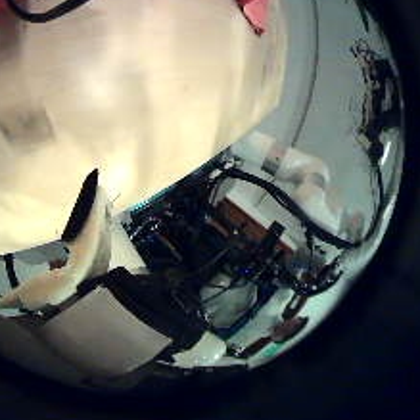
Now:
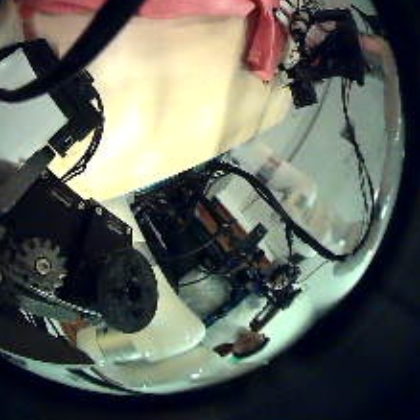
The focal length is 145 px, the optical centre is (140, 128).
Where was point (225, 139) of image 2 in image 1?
[220, 137]
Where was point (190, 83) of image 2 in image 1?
[164, 81]
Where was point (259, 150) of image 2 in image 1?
[260, 143]
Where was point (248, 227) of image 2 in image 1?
[265, 221]
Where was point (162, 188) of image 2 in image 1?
[165, 200]
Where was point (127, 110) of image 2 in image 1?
[94, 122]
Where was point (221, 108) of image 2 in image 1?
[208, 104]
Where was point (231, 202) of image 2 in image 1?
[242, 199]
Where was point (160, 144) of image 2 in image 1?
[144, 155]
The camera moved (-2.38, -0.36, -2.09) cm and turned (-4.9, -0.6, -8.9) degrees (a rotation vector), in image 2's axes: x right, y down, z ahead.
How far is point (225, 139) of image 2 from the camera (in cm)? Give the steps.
Same point in image 1: (220, 137)
Lens distortion: too large to triangulate
Estimated depth ≈ 28.2 cm
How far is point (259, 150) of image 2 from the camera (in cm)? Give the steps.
Same point in image 1: (260, 143)
Lens distortion: too large to triangulate
Estimated depth ≈ 34.9 cm
